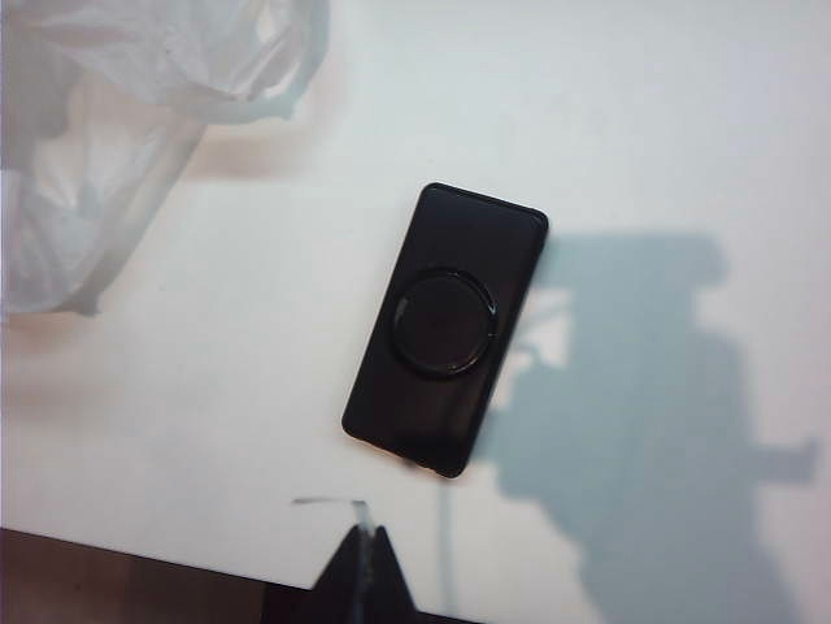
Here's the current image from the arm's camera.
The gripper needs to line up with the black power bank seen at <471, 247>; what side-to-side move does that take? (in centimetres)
right by 2.9

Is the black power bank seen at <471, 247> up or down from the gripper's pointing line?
down

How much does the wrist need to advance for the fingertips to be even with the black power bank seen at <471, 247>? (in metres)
0.210

